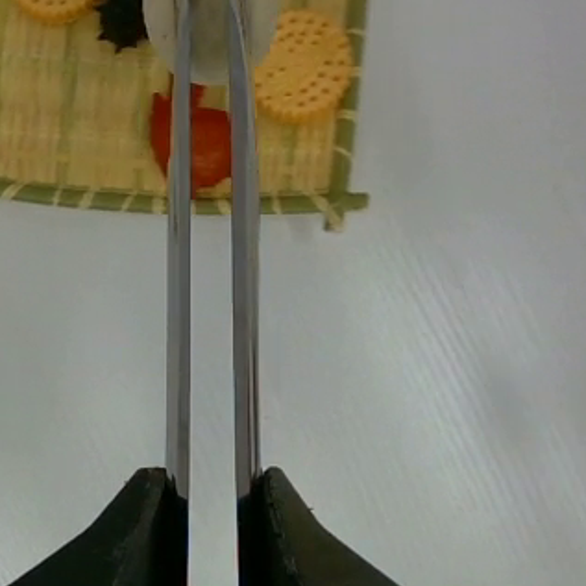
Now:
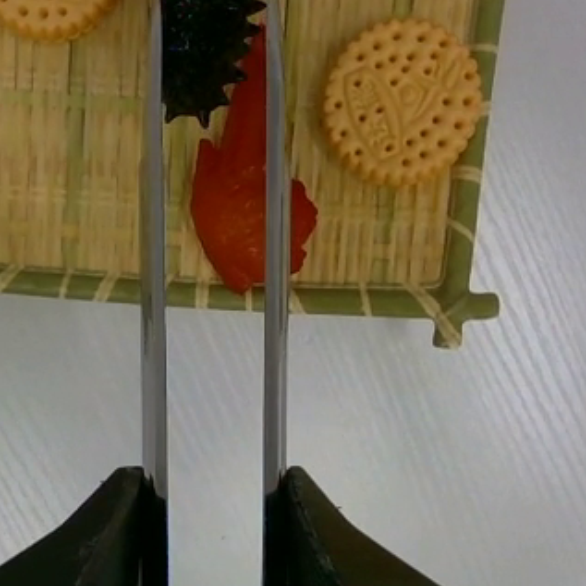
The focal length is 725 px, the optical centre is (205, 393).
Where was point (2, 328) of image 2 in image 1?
[9, 232]
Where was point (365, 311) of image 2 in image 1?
[276, 211]
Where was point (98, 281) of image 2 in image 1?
[82, 193]
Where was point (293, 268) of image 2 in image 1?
[223, 182]
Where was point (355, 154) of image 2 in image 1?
[266, 99]
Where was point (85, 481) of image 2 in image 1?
[68, 353]
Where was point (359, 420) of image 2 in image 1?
[277, 305]
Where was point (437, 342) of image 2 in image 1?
[326, 228]
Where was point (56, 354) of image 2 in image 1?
[49, 252]
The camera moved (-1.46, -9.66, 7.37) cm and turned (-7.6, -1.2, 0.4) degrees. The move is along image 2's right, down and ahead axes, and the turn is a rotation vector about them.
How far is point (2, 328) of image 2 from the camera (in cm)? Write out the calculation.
In image 1: (9, 232)
Lens distortion: small
Without the rotation = (9, 232) rotated by (7.6, 1.2, -0.4) degrees = (16, 130)
Disparity in y = 130 - 328 = -198 px
Pixels from centre = 130 - 393 = -263 px
Depth = (focal length × move down - pixels from centre × move ahead) / disparity = (725 × (-9.66) - (-263) × 7.37) / (-198) = (-7003.5 - (-1938.31)) / (-198) = -5065.19 / (-198) = 25.6 cm
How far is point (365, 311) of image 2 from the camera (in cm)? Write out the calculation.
In image 1: (276, 211)
Lens distortion: small
Without the rotation = (276, 211) rotated by (7.6, 1.2, -0.4) degrees = (293, 103)
Disparity in y = 103 - 311 = -208 px
Pixels from centre = 103 - 393 = -290 px
Depth = (focal length × move down - pixels from centre × move ahead) / disparity = (725 × (-9.66) - (-290) × 7.37) / (-208) = (-7003.5 - (-2137.3)) / (-208) = -4866.2 / (-208) = 23.4 cm
